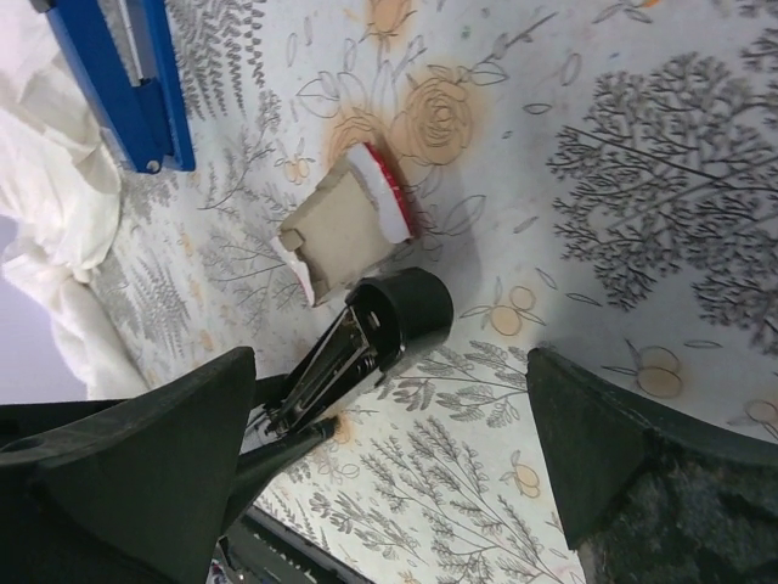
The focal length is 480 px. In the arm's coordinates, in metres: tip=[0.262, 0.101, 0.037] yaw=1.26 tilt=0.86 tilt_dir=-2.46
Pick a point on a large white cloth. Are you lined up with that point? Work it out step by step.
Large white cloth: pixel (61, 183)
Going straight down, the gripper lands at: (391, 356)
Error right in the image ≈ -0.402 m
Error up in the image ≈ -0.003 m
Image right, in the arm's axes = (cos(yaw), sin(yaw)) = (cos(1.26), sin(1.26)) = (0.306, 0.952)
Image up, in the arm's axes = (-sin(yaw), cos(yaw)) = (-0.952, 0.306)
Move = error right × image right + error up × image up = -0.402 × (0.306, 0.952) + (-0.003) × (-0.952, 0.306) = (-0.120, -0.384) m
New position = tip + move = (0.262, 0.101) + (-0.120, -0.384) = (0.142, -0.283) m
Length of the move = √((-0.120)² + (-0.384)²) = 0.402 m
Lined up (within 0.02 m)? 0.402 ≥ 0.02, so no
